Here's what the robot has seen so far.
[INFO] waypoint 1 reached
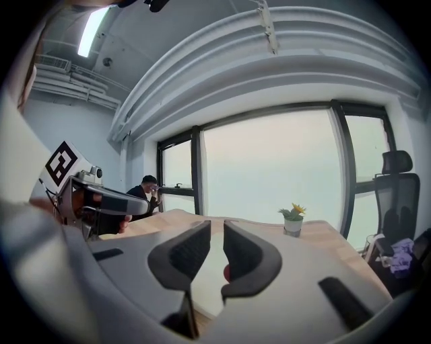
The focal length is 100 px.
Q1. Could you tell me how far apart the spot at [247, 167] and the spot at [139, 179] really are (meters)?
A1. 1.820

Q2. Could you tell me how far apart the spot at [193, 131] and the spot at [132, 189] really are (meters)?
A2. 1.162

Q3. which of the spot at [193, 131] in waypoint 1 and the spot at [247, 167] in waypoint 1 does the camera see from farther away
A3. spot at [193, 131] in waypoint 1

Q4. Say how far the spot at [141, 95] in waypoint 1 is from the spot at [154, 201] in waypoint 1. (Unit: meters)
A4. 1.365

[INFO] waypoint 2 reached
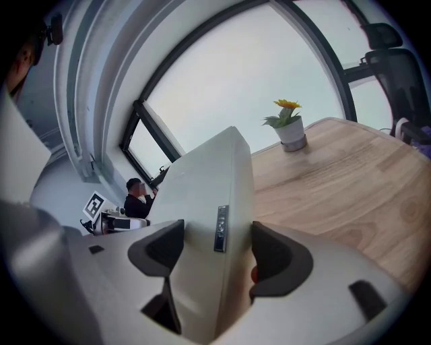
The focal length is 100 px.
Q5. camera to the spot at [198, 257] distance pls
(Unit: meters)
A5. 0.074

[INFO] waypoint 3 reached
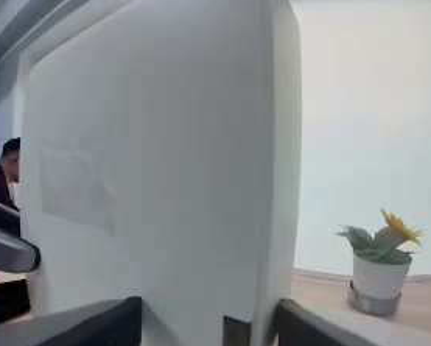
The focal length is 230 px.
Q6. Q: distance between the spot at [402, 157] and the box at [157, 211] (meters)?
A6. 0.957

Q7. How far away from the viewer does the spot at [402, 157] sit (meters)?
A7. 0.738

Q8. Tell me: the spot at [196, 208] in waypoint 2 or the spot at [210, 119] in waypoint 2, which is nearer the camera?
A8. spot at [196, 208] in waypoint 2

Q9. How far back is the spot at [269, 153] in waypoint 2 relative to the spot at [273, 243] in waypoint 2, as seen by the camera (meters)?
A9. 0.364

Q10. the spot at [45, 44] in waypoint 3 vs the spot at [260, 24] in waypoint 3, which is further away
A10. spot at [45, 44] in waypoint 3

